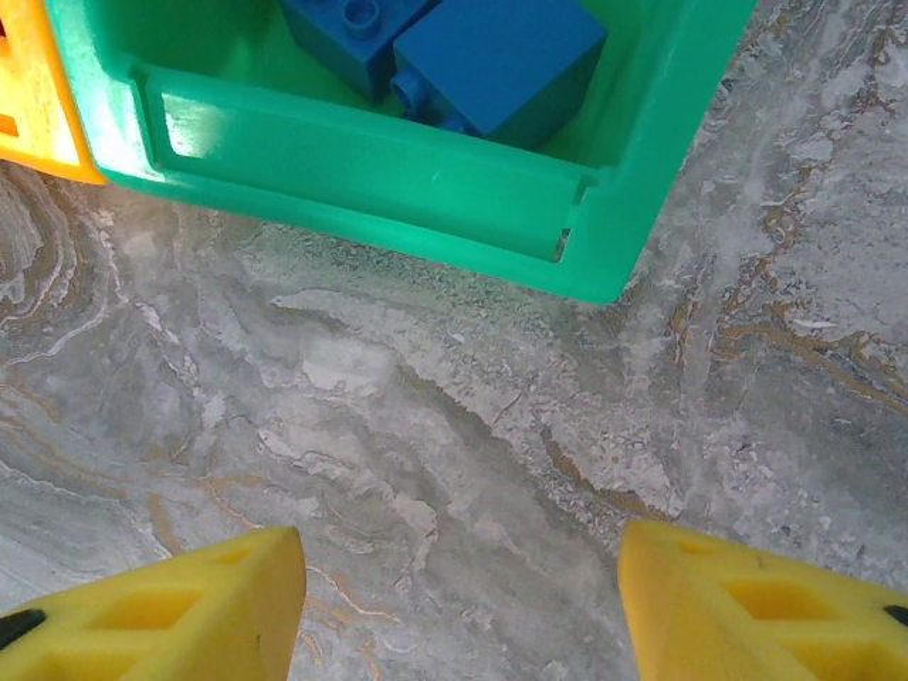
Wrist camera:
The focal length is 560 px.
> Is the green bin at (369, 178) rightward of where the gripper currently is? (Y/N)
N.
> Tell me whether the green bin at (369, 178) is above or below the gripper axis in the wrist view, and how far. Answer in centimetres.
5.3 up
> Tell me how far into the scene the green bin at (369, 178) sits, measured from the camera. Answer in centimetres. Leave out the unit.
11.5
